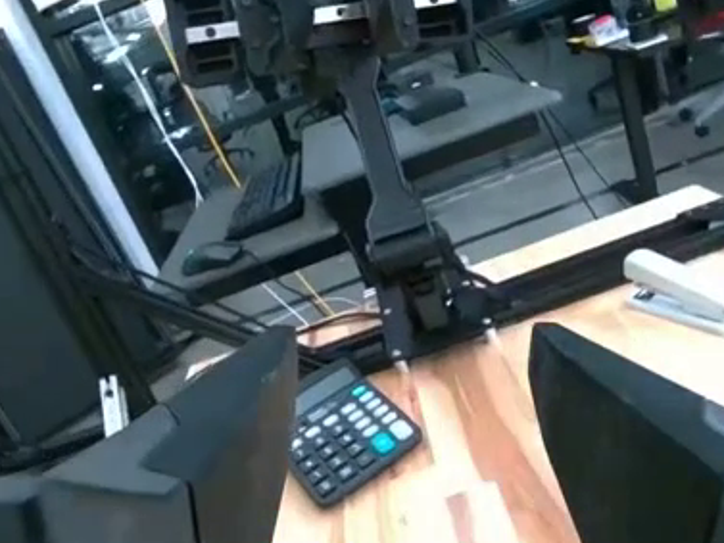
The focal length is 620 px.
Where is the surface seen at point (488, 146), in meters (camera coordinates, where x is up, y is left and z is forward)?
(0.210, -0.213, 1.035)

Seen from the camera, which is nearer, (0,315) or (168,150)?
(0,315)

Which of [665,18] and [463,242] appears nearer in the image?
[665,18]

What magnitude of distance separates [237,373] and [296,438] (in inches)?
22.11

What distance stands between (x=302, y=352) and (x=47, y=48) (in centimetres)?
351.6

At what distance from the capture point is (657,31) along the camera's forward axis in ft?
7.403

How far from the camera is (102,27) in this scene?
3.507m

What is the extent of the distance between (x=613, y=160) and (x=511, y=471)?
3151mm

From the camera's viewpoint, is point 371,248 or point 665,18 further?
point 665,18

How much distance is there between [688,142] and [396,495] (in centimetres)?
323.7

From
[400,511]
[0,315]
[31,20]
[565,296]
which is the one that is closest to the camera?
[400,511]

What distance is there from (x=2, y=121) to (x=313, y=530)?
1.648ft

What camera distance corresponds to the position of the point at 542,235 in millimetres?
2858

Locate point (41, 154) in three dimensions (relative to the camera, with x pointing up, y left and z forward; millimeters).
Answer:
(588, 1606, 3072)

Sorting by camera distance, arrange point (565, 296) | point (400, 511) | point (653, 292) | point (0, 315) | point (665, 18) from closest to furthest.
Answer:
point (400, 511), point (653, 292), point (565, 296), point (665, 18), point (0, 315)

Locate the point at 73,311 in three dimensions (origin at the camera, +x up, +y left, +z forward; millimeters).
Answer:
(-44, 314, 679)

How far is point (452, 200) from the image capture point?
370.5 cm

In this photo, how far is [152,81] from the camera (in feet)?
11.866

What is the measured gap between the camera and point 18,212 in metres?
0.635

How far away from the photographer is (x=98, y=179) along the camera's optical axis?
137.26 inches

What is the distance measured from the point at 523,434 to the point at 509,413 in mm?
35

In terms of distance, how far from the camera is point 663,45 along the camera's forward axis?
2.203 meters

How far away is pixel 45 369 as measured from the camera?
2900 millimetres
